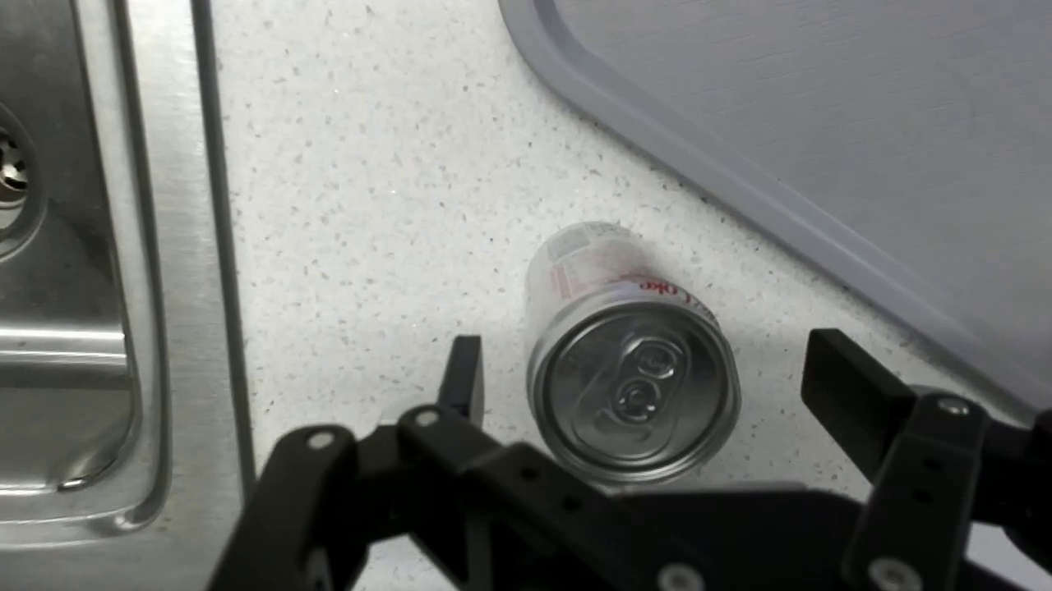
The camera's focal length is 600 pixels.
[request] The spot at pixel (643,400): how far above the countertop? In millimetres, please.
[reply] approximately 103mm
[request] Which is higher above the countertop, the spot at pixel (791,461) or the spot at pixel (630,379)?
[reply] the spot at pixel (630,379)
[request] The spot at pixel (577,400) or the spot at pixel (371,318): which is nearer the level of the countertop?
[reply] the spot at pixel (371,318)
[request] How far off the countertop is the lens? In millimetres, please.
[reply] approximately 247mm
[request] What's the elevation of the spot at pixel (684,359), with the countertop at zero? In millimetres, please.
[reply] approximately 101mm
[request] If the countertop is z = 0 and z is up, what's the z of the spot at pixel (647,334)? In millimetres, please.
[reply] approximately 101mm
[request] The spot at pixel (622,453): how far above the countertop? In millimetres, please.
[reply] approximately 104mm
